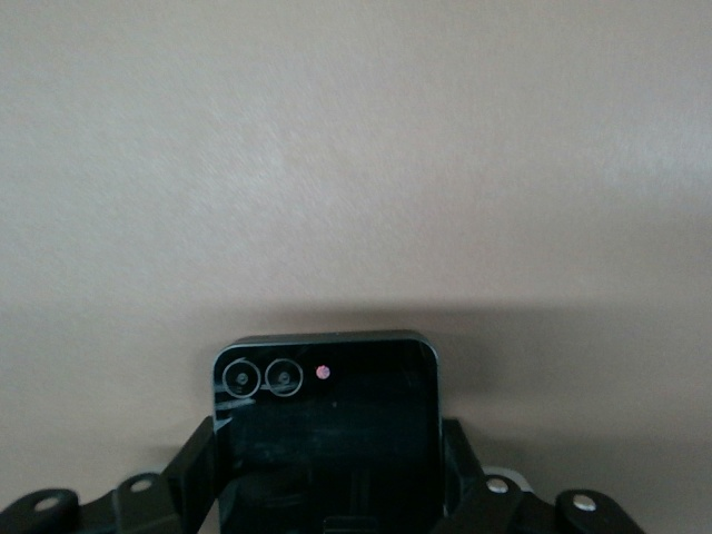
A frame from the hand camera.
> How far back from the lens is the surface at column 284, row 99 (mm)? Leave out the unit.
147
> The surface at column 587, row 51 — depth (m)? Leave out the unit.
0.148
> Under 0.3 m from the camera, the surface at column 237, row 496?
yep
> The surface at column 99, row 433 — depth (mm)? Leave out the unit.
151
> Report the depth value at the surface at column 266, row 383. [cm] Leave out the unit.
13.0
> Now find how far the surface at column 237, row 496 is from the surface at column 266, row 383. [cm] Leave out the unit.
3.5
